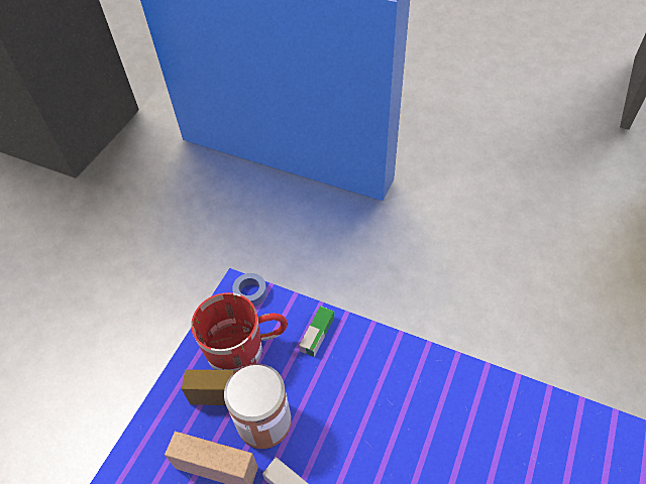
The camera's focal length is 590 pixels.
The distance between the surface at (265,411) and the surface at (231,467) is 8.3 cm.
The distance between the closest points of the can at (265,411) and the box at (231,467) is 2.1 cm.
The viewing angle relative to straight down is 37°.
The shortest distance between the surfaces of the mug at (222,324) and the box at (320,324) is 2.8 cm.
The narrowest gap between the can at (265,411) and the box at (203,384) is 0.8 cm.
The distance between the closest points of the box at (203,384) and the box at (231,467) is 5.7 cm.
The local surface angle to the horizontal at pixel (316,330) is 1°.
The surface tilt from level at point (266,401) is 0°.
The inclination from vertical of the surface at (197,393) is 1°.
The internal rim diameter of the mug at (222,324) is 8.5 cm.
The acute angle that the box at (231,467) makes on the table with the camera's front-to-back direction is 71°.
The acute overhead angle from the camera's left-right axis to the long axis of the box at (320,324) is 65°.
